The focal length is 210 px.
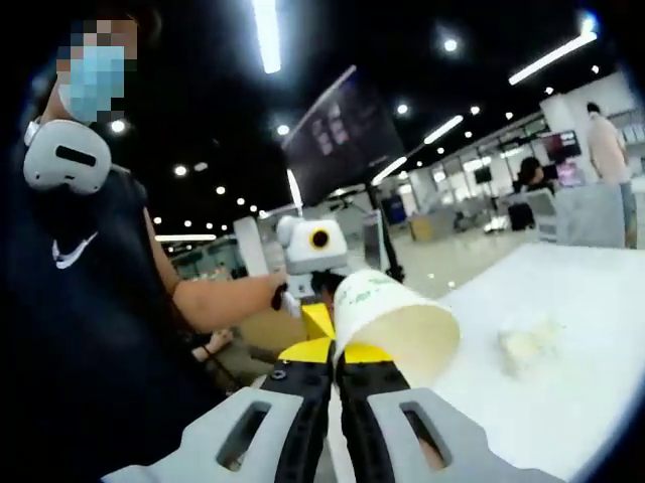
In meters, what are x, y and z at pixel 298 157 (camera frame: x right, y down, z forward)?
(-0.149, -0.389, 0.889)

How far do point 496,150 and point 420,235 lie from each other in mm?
3443

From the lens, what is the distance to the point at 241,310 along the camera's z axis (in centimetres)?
33.5

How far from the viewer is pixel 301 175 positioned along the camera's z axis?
918 millimetres

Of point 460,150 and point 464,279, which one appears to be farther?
point 460,150

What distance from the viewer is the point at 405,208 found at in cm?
595.3

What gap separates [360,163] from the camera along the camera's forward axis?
646 mm

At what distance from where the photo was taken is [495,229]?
3985 mm

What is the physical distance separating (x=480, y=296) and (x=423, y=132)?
468.8 centimetres

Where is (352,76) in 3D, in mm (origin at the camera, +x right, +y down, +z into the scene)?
(63, -529, 518)

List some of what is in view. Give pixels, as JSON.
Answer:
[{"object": "bench", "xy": [595, 302]}, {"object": "crumpled pale cup", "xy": [526, 341]}, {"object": "white paper cup", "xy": [393, 324]}]

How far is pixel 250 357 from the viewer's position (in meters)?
1.044

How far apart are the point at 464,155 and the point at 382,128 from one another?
243.33 inches

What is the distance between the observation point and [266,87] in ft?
5.888

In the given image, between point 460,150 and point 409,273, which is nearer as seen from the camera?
point 409,273

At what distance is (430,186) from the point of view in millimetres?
5563

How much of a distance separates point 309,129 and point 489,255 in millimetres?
3715

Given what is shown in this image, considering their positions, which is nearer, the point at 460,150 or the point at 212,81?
the point at 212,81
